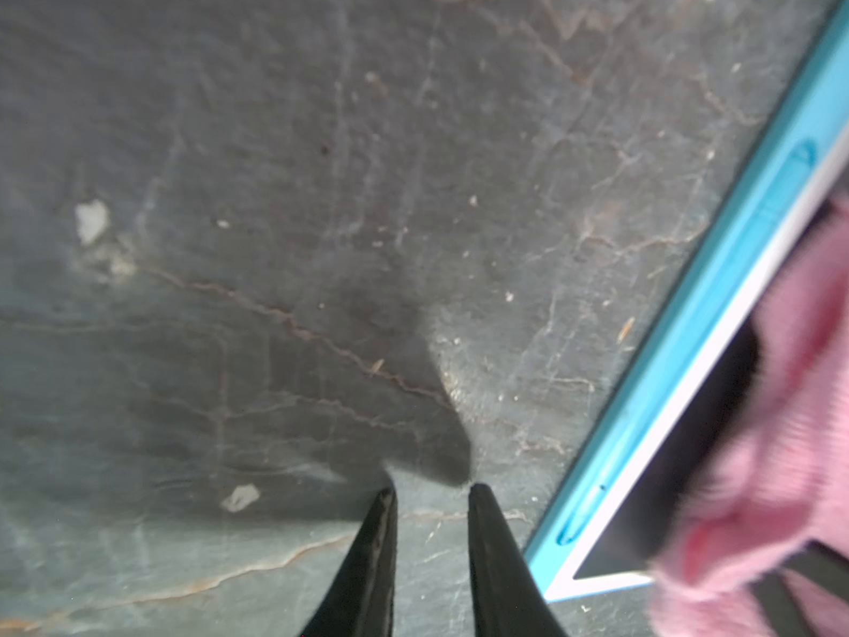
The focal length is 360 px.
Q: How far is the cloth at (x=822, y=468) from the tool's pointing line, up or down, in the wrist camera image? Use centimetres.
A: 0.4cm up
Q: Need to know: does aligning with the cloth require a leftward move of the jaws?
(a) Yes (b) No
A: b
Q: left/right distance from the fingertips to the tablet
(a) 6.8cm right (b) 6.8cm left
A: a
Q: Tell me the along-axis distance from the gripper's tips to the cloth. Use centimetres.
A: 1.0cm
